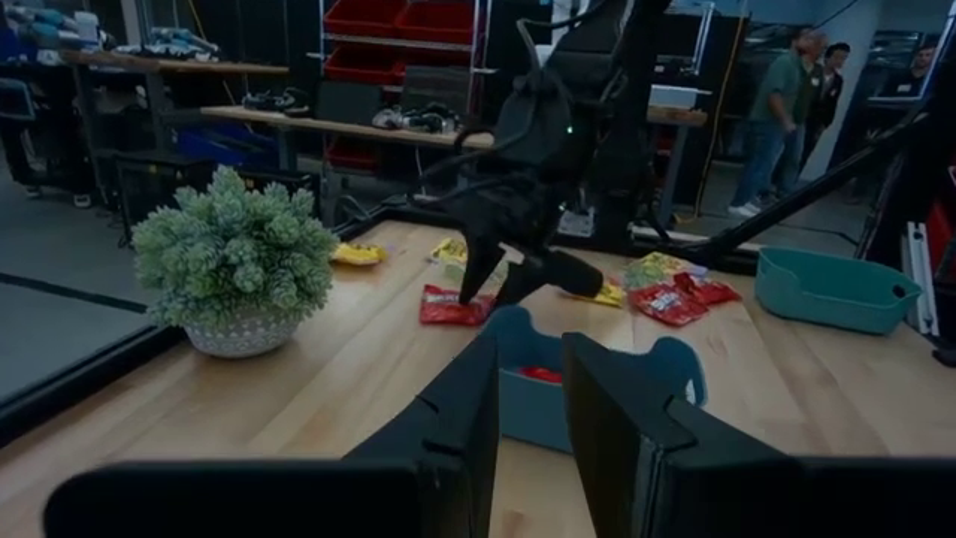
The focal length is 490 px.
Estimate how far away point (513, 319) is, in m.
0.41
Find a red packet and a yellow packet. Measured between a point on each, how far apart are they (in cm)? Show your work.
Red packet: pixel (659, 299), depth ~ 57.2 cm
Yellow packet: pixel (353, 254), depth ~ 58.9 cm
Offset across the image ~ 37.0 cm
Depth offset = 58.9 - 57.2 = 1.7 cm
Total distance = sqrt(offset across the image**2 + depth offset**2) = sqrt(37.0**2 + 1.7**2) = 37.0 cm
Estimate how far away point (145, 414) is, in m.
0.33
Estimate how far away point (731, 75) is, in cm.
372.9
